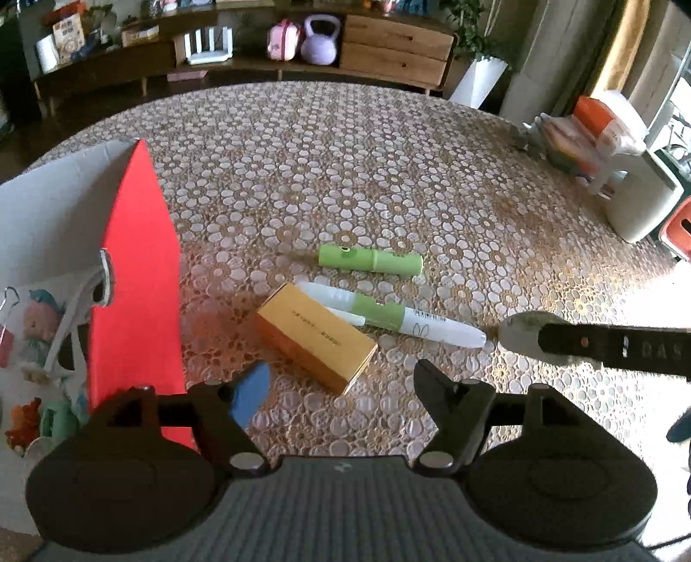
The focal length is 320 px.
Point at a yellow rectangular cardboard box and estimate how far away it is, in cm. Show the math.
Position in the image: (293, 323)
Edges: (263, 303), (362, 372)
Apparent span = √((362 - 263)² + (372 - 303)²) = 121 px
True span ≈ 7.1 cm
Distance from the camera = focal length · true span / apparent span = 320 · 7.1 / 121 = 18.8 cm
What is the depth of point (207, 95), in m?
0.40
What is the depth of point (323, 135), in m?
0.36
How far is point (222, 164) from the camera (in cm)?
30.9
